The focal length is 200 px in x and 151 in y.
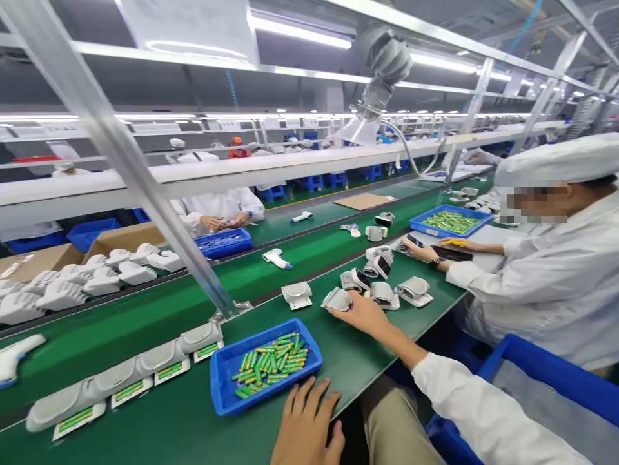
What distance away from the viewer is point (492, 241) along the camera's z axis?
817 mm

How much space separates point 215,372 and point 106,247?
1740 mm

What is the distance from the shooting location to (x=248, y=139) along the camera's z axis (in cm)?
418.1

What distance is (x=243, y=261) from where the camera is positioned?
0.876m

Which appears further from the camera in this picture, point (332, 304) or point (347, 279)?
point (347, 279)

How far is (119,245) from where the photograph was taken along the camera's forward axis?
1.583m

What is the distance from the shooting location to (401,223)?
110.0cm

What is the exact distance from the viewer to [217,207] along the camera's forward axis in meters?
1.283

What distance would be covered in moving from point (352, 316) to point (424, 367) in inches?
6.54

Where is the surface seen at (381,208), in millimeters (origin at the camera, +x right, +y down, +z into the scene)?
(477, -206, 1326)

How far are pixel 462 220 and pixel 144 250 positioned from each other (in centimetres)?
162.1

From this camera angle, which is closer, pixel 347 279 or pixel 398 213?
pixel 347 279

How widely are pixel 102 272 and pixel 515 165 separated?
142.6 cm

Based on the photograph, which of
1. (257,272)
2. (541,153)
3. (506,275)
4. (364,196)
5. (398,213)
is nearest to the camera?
(541,153)

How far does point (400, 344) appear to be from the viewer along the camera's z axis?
391 mm

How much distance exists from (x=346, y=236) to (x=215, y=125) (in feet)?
13.739

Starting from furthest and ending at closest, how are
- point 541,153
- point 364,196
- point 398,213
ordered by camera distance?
point 364,196, point 398,213, point 541,153

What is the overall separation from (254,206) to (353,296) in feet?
3.456

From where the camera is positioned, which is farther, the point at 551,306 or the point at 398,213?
the point at 398,213

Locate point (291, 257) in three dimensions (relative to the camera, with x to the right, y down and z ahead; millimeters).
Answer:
(-76, 138, 848)

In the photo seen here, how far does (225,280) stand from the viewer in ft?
2.491

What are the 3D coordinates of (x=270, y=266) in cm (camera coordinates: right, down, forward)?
(-15.6, 18.0, 81.7)

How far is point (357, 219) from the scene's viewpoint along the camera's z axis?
1.168 metres
